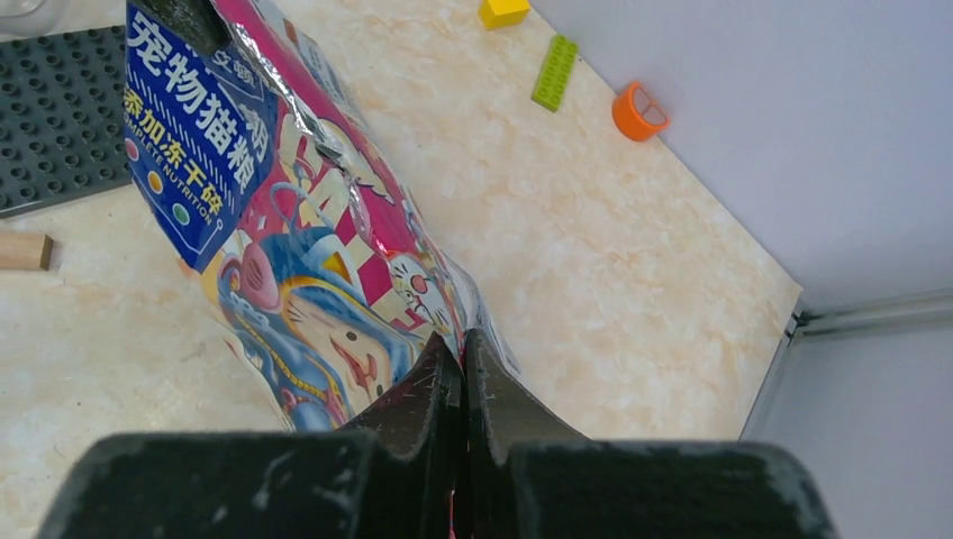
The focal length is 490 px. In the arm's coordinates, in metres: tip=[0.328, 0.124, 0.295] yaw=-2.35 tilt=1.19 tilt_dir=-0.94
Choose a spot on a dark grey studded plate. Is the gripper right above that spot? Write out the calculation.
Dark grey studded plate: at (64, 163)
Going straight down, the gripper lands at: (339, 389)
Gap right in the picture ≈ -0.212 m
Gap up in the picture ≈ 0.155 m
Picture right, in the arm's axes = (cos(yaw), sin(yaw)) = (cos(-2.35), sin(-2.35)) = (-0.703, -0.711)
Picture up, in the arm's axes = (-sin(yaw), cos(yaw)) = (0.711, -0.703)
Move = gap right × picture right + gap up × picture up = -0.212 × (-0.703, -0.711) + 0.155 × (0.711, -0.703) = (0.259, 0.042) m
Target = tip + move = (0.328, 0.124) + (0.259, 0.042) = (0.587, 0.166) m
Distance to move = √(0.259² + 0.042²) = 0.262 m
Lined up (within 0.02 m)? 0.262 ≥ 0.02, so no
